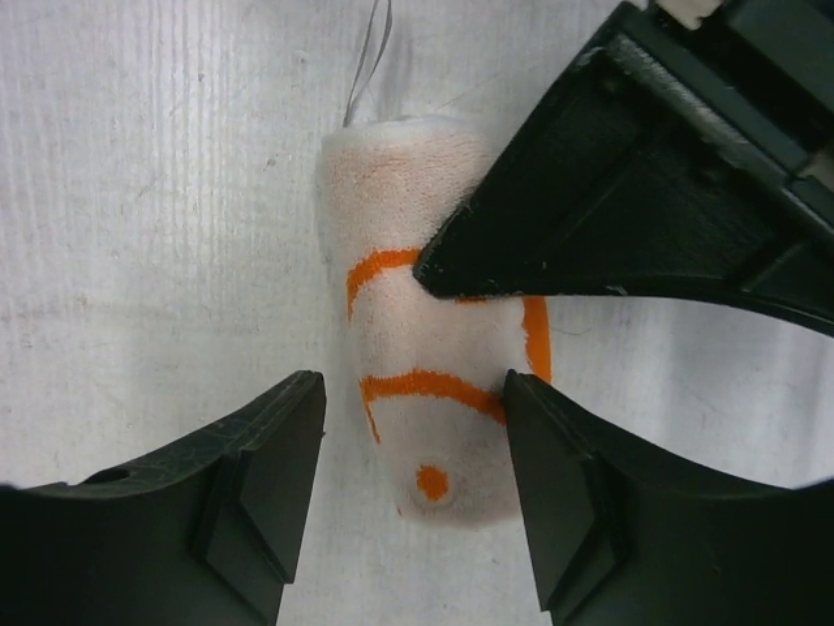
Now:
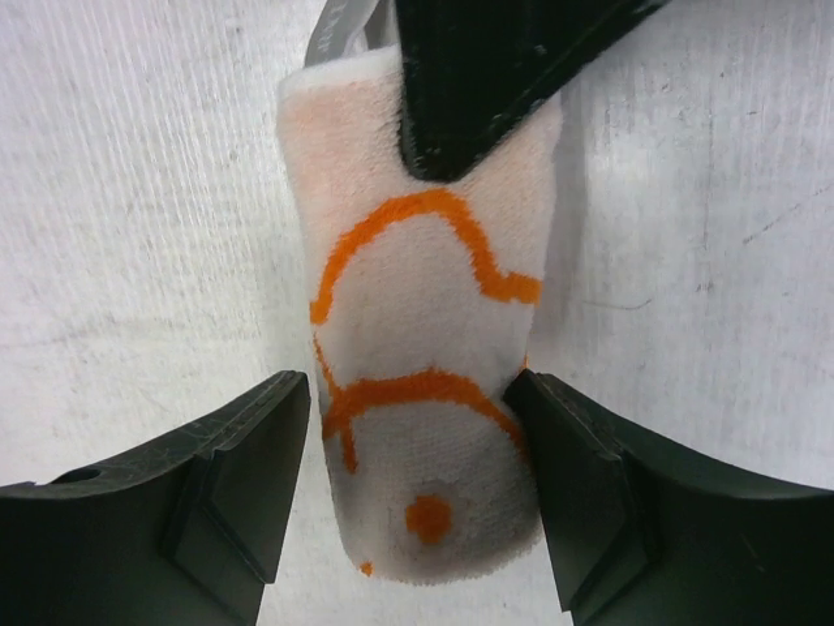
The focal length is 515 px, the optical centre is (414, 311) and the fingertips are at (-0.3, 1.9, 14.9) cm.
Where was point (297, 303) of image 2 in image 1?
[303, 304]
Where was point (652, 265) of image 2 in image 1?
[593, 302]
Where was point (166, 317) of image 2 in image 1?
[153, 305]
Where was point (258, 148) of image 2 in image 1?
[298, 160]
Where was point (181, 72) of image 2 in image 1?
[238, 79]
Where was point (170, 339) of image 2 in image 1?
[151, 329]
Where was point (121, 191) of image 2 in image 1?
[137, 170]
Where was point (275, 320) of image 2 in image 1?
[277, 318]
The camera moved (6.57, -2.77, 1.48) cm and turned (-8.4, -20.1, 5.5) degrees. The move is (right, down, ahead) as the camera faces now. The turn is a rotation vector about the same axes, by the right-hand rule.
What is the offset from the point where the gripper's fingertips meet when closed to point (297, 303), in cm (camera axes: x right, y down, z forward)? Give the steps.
Same point in image 1: (303, 304)
Lens distortion: small
With the camera's turn undone = (303, 304) rotated by (8.4, 20.1, -5.5) degrees = (482, 230)
Parallax in x = 482 - 297 = 185 px
Pixels from centre = 482 - 414 = 68 px
Depth = (focal length · move right - pixels from centre · move ahead) / parallax = (515 · 6.57 - 68 · 1.48) / 185 = (3383.55 - 100.64) / 185 = 3282.91 / 185 = 17.7 cm
Right of the camera = (x - centre x) · depth / focal length = (297 - 414) · 17.7 / 515 = -4.0 cm
Down from the camera = (y - centre y) · depth / focal length = (303 - 311) · 17.7 / 515 = -0.3 cm
From the fingertips = (right, down, depth) - fingertips = (-4.0, -0.3, 17.7) - (-0.3, 1.9, 14.9) = (-3.7, -2.2, 2.8) cm
Is that point where the fingertips would close? no
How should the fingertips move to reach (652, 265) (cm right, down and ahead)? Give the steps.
Same point in image 1: (593, 302)
Lens distortion: small
With the camera's turn undone = (593, 302) rotated by (8.4, 20.1, -5.5) degrees = (835, 183)
Parallax in x = 835 - 652 = 183 px
Pixels from centre = 835 - 414 = 421 px
Depth = (focal length · move right - pixels from centre · move ahead) / parallax = (515 · 6.57 - 421 · 1.48) / 183 = (3383.55 - 623.08) / 183 = 2760.47 / 183 = 15.1 cm
Right of the camera = (x - centre x) · depth / focal length = (652 - 414) · 15.1 / 515 = 7.0 cm
Down from the camera = (y - centre y) · depth / focal length = (265 - 311) · 15.1 / 515 = -1.3 cm
From the fingertips = (right, down, depth) - fingertips = (7.0, -1.3, 15.1) - (-0.3, 1.9, 14.9) = (7.3, -3.2, 0.2) cm
Is that point where the fingertips would close? no
